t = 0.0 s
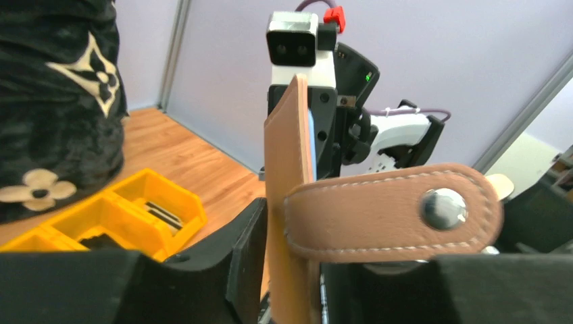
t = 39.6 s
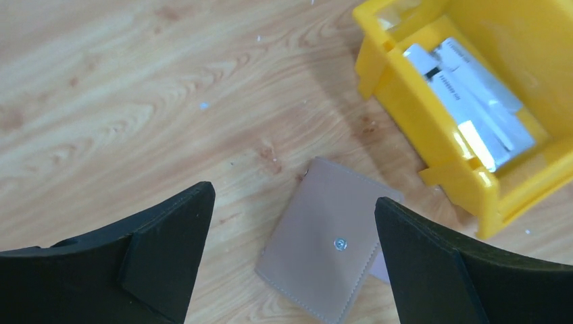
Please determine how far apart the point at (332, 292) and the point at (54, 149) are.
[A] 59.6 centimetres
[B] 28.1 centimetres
[B]

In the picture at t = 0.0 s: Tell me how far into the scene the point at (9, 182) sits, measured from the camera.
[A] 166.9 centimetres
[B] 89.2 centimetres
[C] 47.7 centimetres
[C]

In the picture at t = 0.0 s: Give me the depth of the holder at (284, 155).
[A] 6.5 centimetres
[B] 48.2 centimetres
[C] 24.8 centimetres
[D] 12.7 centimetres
[D]

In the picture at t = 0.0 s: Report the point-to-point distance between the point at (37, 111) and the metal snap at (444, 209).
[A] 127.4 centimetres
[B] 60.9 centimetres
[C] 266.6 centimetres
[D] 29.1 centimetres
[B]

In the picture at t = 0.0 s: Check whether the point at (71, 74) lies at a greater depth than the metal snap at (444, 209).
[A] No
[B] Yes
[B]

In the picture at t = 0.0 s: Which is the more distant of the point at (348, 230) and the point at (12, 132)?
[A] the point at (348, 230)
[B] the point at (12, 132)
[B]

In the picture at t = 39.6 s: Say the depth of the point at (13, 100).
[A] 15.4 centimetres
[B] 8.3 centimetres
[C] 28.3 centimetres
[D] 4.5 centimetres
[C]

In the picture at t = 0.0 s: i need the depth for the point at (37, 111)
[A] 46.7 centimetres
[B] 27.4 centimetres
[A]

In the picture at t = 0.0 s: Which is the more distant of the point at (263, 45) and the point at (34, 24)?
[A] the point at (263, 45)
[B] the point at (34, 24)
[A]

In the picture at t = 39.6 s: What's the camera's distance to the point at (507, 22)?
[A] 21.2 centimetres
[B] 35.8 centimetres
[A]

